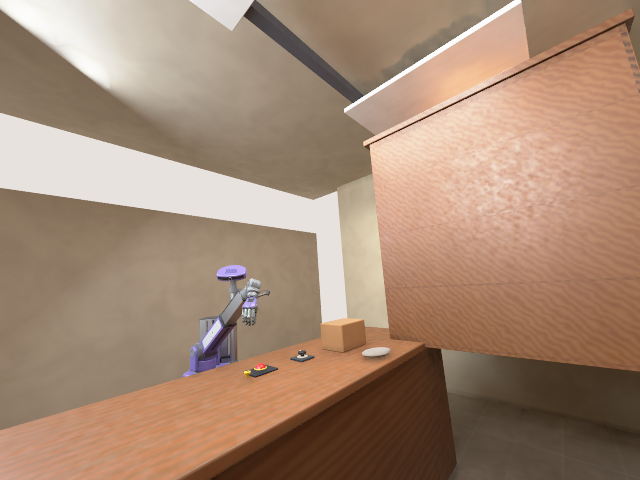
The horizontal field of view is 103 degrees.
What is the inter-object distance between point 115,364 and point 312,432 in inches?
101.94

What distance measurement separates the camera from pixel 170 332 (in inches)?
115.93

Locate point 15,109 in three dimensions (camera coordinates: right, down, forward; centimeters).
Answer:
(-272.1, -116.6, 228.4)

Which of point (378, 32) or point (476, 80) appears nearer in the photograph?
point (378, 32)

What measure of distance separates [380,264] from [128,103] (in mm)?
3494

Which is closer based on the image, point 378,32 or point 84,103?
point 378,32

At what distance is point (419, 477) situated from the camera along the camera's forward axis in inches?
59.65

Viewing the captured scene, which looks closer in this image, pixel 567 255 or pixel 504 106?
pixel 567 255

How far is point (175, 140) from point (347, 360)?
2929 mm

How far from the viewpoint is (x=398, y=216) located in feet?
6.674

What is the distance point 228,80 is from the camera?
2.121m

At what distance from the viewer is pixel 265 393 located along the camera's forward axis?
3.695 feet

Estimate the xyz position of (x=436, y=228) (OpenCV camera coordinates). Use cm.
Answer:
(83.3, -8.2, 182.7)

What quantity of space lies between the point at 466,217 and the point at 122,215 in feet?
10.895

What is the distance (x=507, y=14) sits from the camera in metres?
1.547

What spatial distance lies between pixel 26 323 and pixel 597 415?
5.080 m

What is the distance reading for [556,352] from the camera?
1356 millimetres

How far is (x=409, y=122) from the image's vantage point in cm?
201.4

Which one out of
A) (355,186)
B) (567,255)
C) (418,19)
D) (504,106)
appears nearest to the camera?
(567,255)

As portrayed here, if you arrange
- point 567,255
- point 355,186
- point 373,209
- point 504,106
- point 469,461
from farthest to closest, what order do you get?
point 355,186 → point 373,209 → point 469,461 → point 504,106 → point 567,255

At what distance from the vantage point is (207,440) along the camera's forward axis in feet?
2.623

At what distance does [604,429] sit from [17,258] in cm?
530.3

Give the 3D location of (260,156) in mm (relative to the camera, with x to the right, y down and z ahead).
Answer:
(-787, -1104, 3380)
